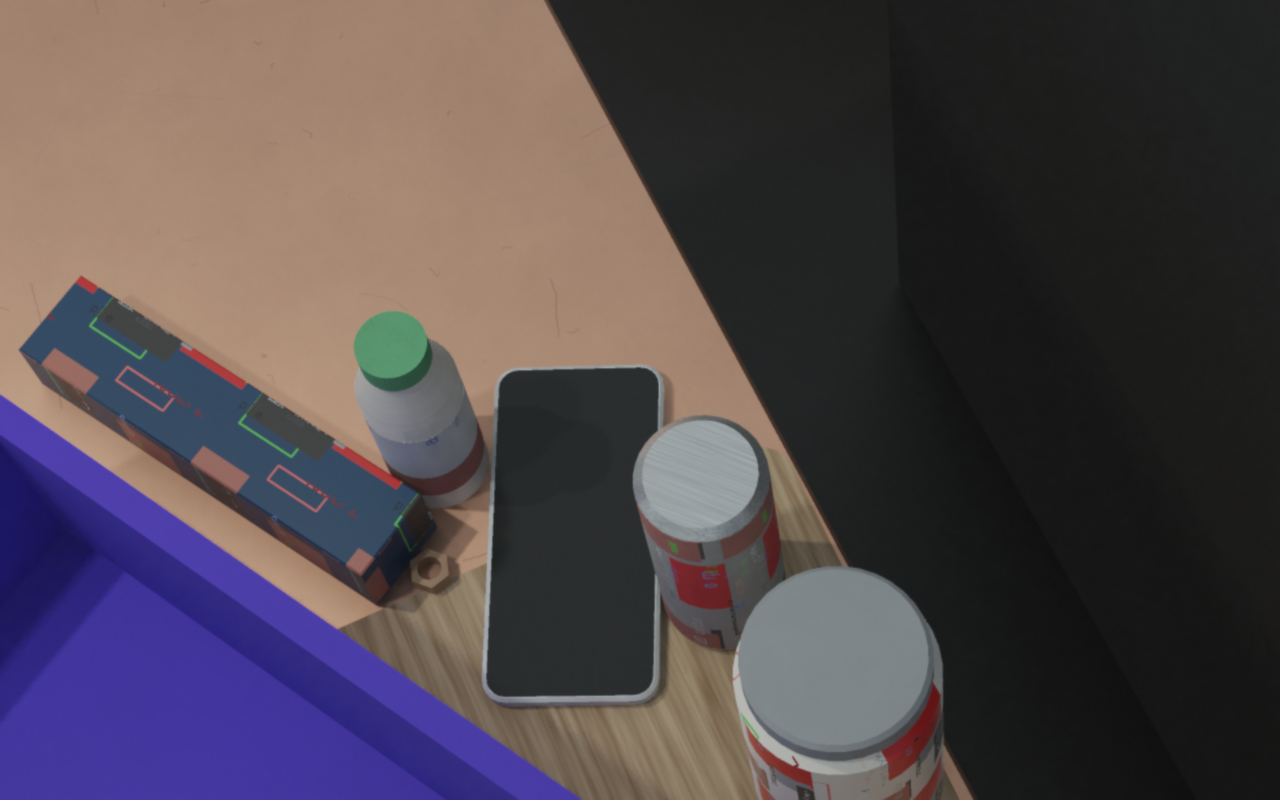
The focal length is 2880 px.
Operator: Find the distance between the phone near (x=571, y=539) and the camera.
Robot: The depth is 4.1 feet.
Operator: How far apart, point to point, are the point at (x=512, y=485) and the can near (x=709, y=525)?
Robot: About 0.6 feet apart.
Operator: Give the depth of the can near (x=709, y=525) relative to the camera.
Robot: 3.6 feet, roughly.
